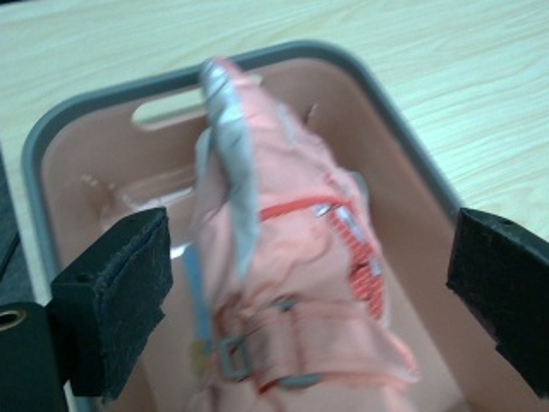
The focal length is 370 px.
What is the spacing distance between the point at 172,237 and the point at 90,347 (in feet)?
0.666

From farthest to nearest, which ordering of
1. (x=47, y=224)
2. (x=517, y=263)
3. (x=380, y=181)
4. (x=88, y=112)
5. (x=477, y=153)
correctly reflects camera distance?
(x=477, y=153) → (x=380, y=181) → (x=88, y=112) → (x=47, y=224) → (x=517, y=263)

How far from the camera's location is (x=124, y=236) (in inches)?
3.14

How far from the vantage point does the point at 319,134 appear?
0.290m

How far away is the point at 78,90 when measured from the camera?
12.07 inches

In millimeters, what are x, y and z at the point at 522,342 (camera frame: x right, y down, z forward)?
(51, 28, 75)

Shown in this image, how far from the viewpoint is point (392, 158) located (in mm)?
231

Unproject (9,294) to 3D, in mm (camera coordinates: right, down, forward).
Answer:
(-654, 218, 918)

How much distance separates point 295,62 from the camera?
0.238 m

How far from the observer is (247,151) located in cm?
15.7

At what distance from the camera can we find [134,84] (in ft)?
0.678

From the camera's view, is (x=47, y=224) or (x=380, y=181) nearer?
(x=47, y=224)

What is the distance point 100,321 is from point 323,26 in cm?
36.9

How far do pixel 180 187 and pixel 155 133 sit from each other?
5.1 cm

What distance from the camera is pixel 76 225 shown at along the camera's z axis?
221mm

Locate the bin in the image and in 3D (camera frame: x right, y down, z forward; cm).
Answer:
(69, 110), at (-11.2, -5.2, 20.3)

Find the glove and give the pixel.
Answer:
(283, 258)

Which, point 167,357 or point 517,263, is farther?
point 167,357

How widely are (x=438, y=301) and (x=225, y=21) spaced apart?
306 mm
